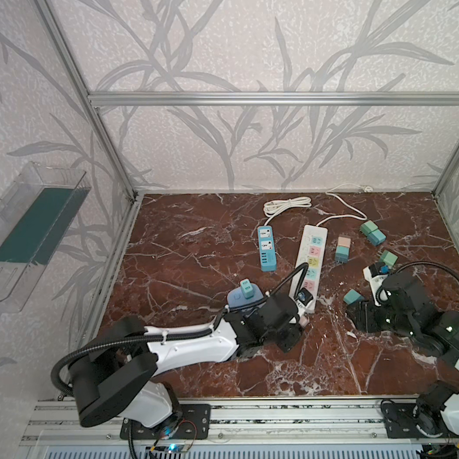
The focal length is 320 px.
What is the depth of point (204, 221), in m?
1.165
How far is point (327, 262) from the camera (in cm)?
104.6
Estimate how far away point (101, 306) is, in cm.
97.5
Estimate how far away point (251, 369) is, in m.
0.837
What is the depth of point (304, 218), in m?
1.174
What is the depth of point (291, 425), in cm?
76.6
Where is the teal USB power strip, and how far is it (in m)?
(265, 234), 1.089 m
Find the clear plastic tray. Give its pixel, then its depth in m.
(39, 211), 0.748 m
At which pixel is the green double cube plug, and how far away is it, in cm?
(375, 237), 108.2 cm
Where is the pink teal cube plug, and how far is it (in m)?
(342, 253), 1.046 m
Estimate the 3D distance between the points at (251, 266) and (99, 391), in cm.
63.8
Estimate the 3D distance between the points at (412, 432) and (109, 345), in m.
0.703
